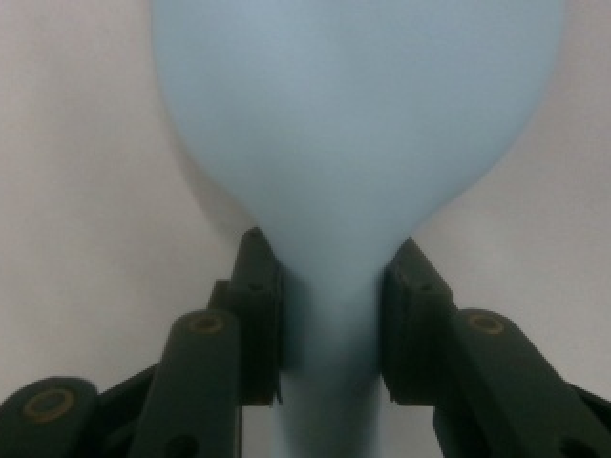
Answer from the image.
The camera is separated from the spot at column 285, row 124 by 7.4 centimetres.
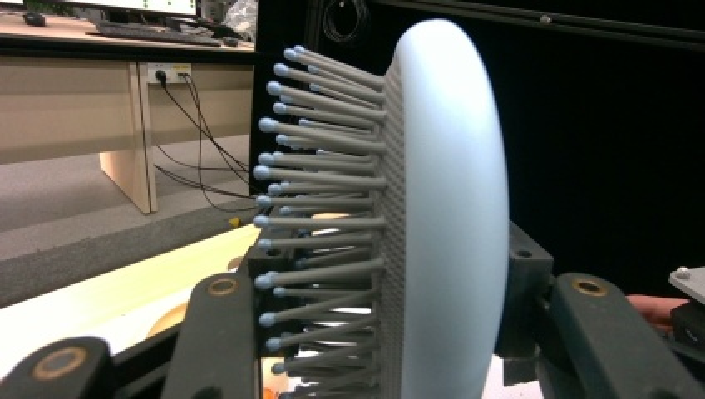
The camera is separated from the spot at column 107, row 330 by 33.6 centimetres.
